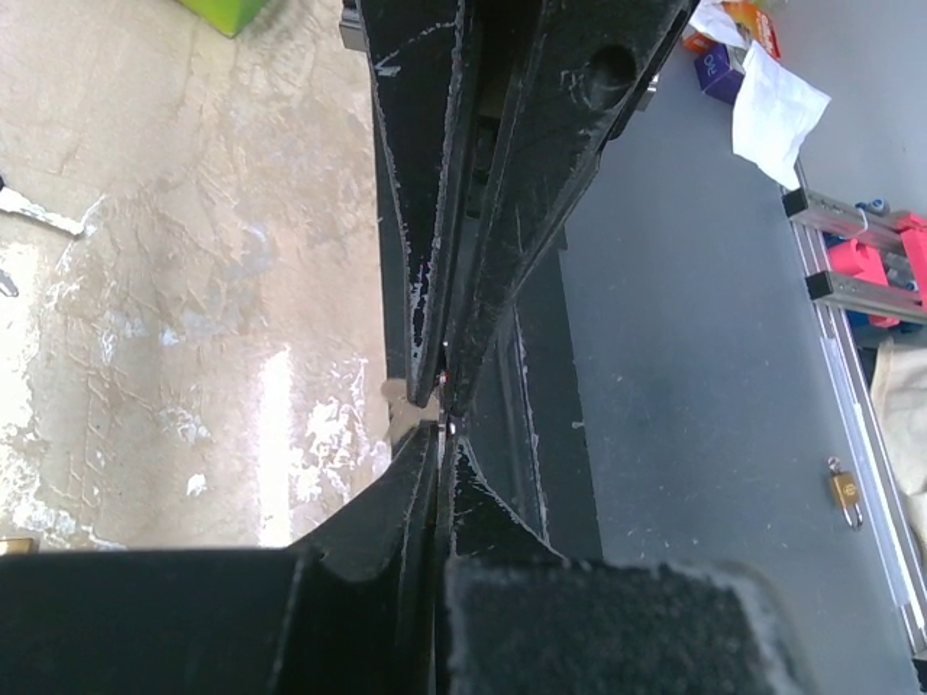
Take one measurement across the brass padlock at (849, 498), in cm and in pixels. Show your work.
Real span ≈ 7.6 cm
Endpoints: (834, 458), (860, 527)
Span in the image = √((860 - 834)² + (527 - 458)²) = 74 px
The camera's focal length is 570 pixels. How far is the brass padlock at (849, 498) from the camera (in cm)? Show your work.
Distance from the camera = focal length · real span / span in the image = 570 · 7.6 / 74 = 58.5 cm
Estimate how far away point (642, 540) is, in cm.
42.1
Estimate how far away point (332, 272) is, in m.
0.356
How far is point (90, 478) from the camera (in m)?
0.258
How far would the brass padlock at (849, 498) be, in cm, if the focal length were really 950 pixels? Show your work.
Distance from the camera = focal length · real span / span in the image = 950 · 7.6 / 74 = 97.6 cm
